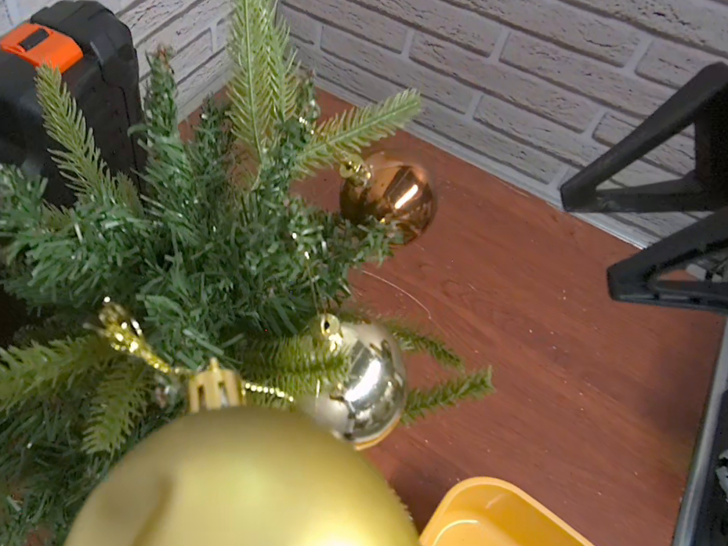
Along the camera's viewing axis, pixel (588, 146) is 79.5 cm out.
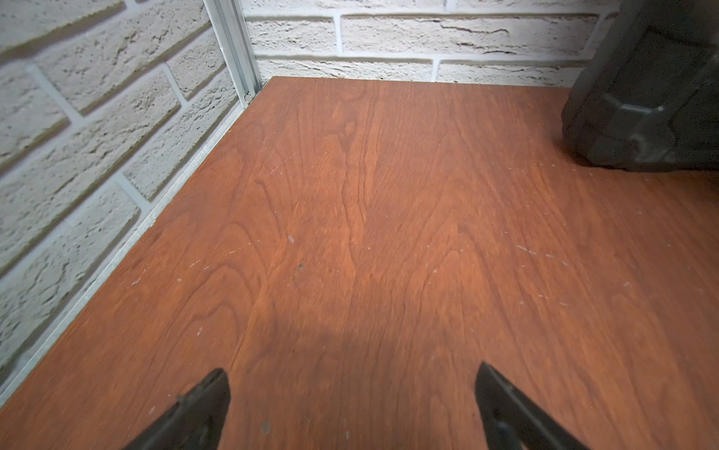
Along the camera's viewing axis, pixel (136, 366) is 15.4 cm out.
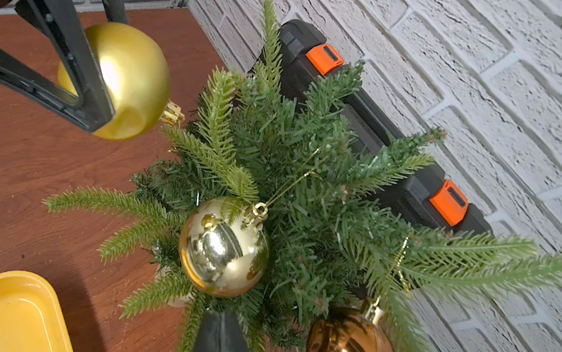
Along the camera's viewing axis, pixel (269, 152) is 20.5 cm out.
